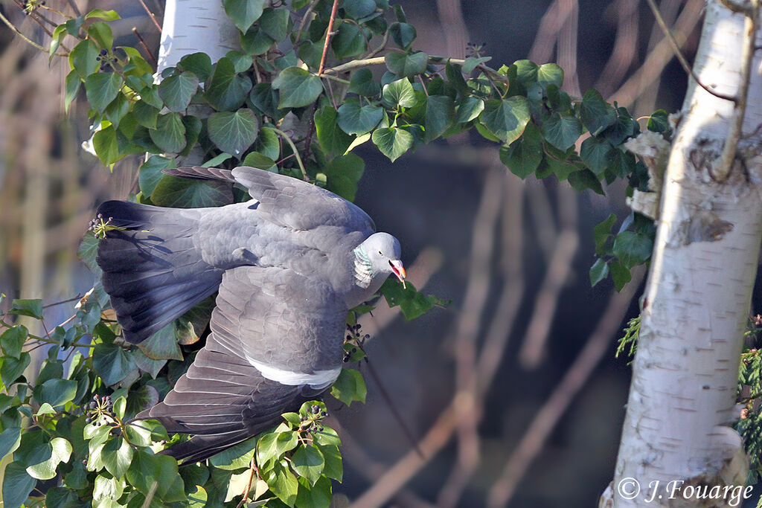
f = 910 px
Under 50 centimetres from the camera, the dark green leaf at x=191, y=193?
no
Under 200 centimetres from the camera, pixel x=625, y=245?
yes
Under 79 centimetres from the camera, pixel x=636, y=19?
no
